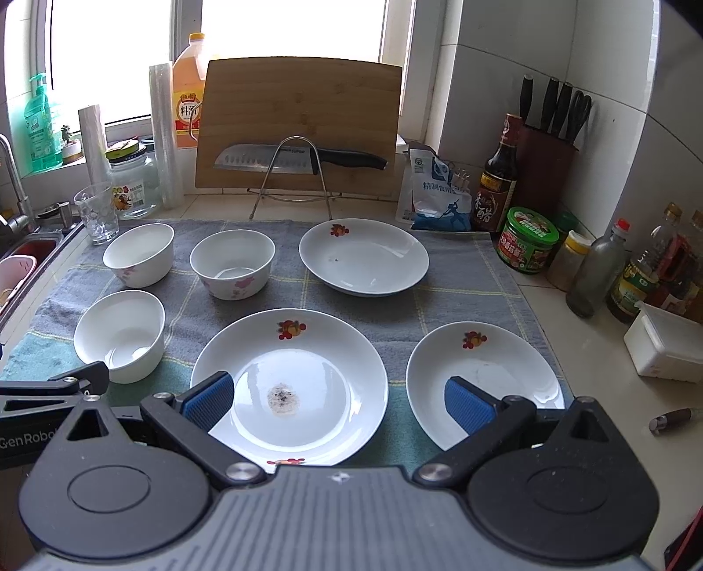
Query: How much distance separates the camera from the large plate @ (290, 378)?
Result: Somewhere near 31.4 cm.
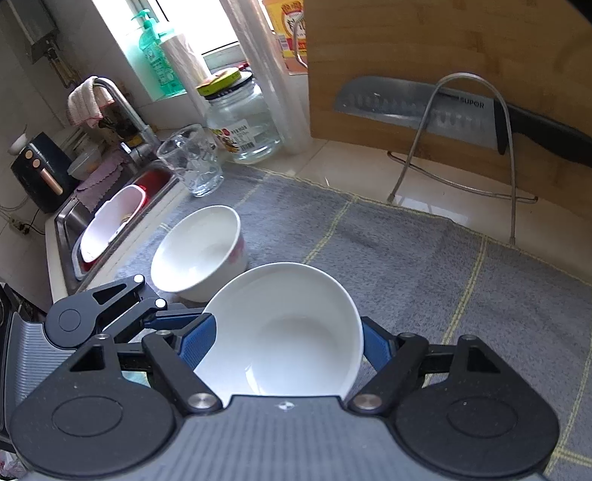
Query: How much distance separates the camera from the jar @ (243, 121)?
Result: Somewhere near 38.9 cm.
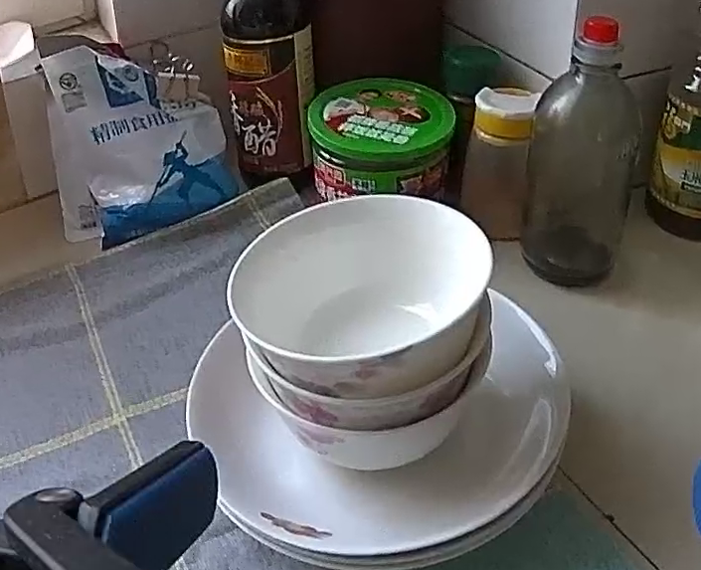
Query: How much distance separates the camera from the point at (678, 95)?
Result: Somewhere near 43.5 cm.
